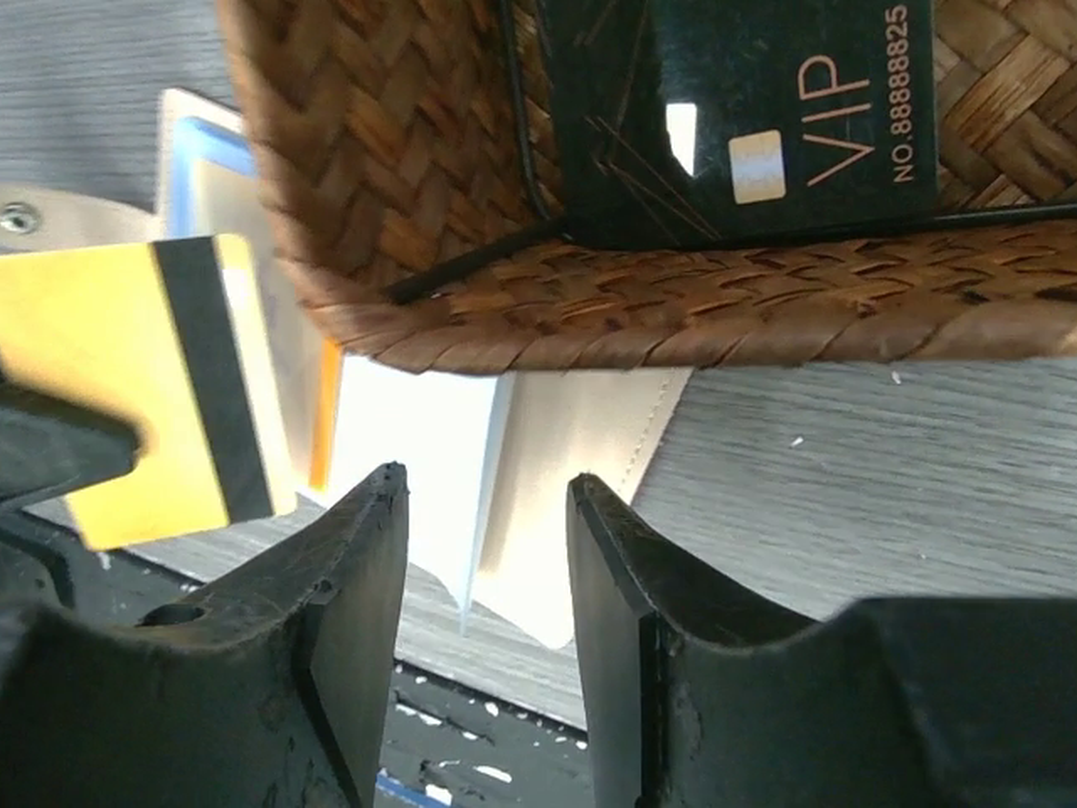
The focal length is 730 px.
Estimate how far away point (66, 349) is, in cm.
15.5
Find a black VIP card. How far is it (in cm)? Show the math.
Position in the image: (741, 110)
Opposite edges: (556, 124), (934, 124)
Apparent size = 934 - 556 = 378 px
True size: about 6.5 cm
Depth = focal length * true size / apparent size = 730 * 6.5 / 378 = 12.6 cm
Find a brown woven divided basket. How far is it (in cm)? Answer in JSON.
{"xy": [369, 76], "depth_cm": 10.9}
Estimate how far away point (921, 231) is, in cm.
11.9
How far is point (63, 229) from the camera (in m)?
0.239
